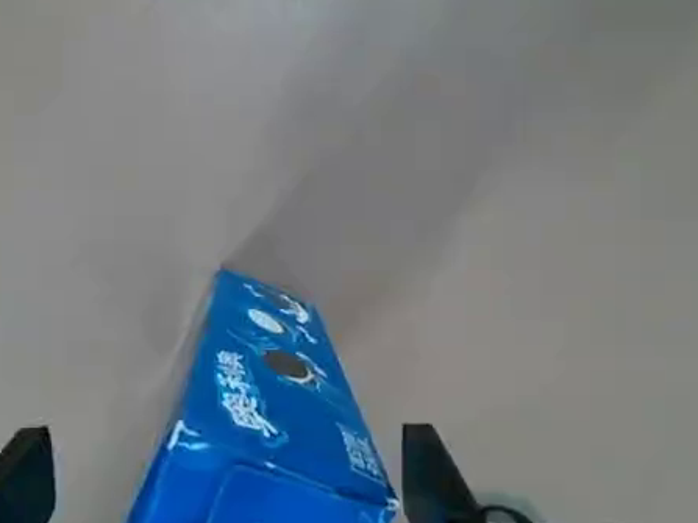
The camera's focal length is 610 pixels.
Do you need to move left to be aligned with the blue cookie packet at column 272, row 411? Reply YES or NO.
NO
